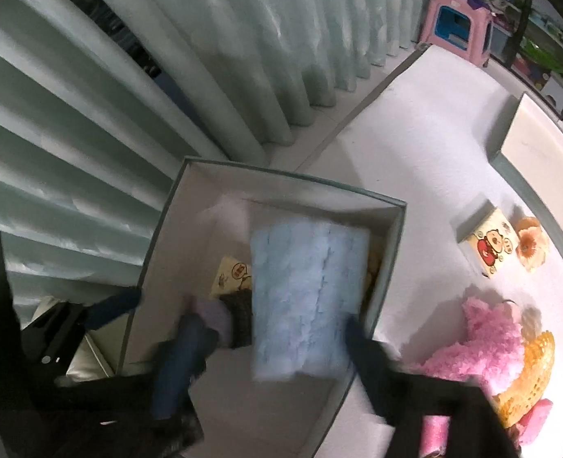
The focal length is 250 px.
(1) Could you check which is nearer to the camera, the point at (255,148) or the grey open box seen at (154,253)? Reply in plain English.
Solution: Going with the grey open box seen at (154,253).
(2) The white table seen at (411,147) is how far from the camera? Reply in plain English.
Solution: Roughly 27.8 centimeters from the viewpoint.
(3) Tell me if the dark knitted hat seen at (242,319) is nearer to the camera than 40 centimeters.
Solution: Yes
